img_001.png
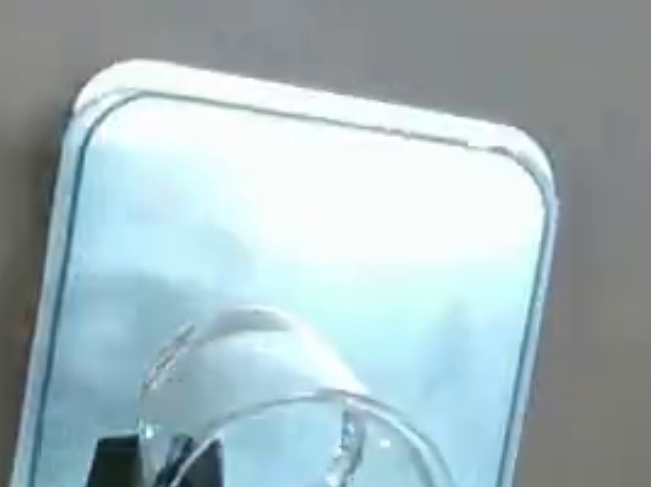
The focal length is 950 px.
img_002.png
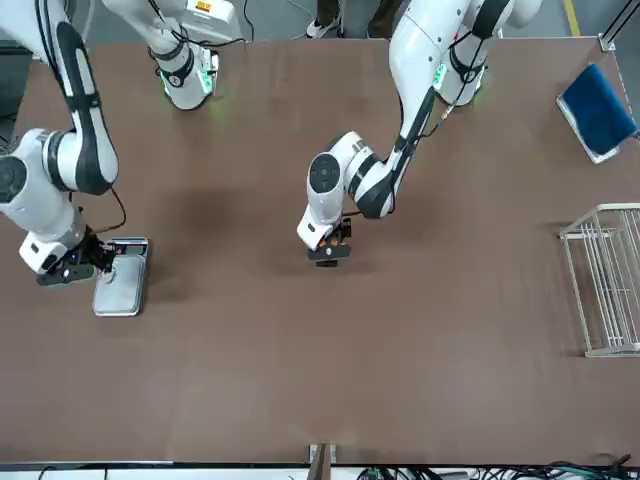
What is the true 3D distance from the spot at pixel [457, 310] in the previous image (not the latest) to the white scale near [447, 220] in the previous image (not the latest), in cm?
2.6 centimetres

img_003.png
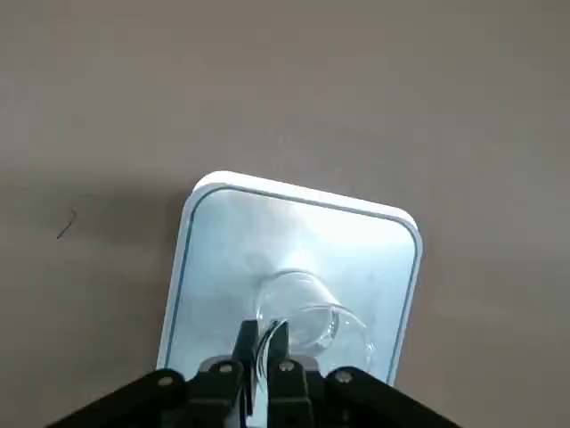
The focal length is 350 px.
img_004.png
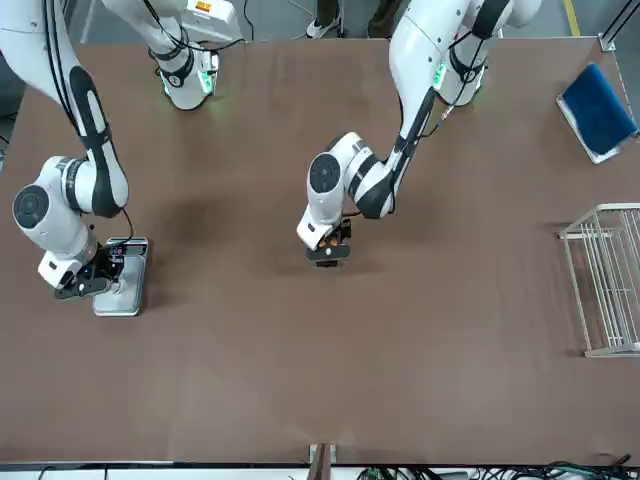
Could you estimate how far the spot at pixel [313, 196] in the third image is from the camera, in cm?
20.3 centimetres

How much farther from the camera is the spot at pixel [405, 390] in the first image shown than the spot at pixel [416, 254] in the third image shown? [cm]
7.3 centimetres

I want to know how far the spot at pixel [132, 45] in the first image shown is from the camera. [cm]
27.9 centimetres

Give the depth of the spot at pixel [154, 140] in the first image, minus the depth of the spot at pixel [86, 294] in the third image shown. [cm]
3.9 centimetres

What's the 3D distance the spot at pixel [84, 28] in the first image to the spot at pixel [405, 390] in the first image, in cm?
14.4 centimetres

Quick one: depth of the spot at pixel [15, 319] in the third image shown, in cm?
21.6 centimetres

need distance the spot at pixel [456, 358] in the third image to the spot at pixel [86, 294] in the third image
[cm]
26.0 centimetres

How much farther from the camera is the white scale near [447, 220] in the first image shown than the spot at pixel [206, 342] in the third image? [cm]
7.5 centimetres

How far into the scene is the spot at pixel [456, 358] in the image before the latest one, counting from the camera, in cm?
25.1 centimetres

